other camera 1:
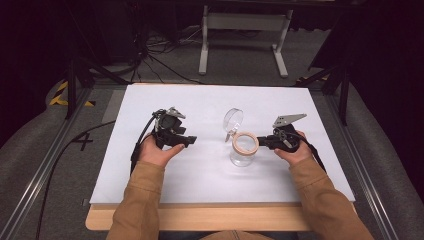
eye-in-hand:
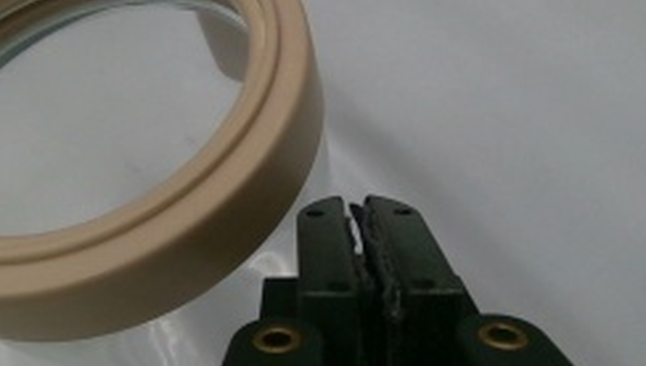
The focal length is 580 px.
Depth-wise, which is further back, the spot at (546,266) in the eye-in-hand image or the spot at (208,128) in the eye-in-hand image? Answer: The spot at (208,128) in the eye-in-hand image
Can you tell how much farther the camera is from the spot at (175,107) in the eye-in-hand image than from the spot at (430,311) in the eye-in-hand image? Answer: About 14 cm
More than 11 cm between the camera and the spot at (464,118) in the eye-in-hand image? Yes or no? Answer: Yes
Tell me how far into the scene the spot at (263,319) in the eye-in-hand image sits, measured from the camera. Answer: About 7 cm
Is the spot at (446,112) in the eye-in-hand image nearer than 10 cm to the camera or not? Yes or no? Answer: No
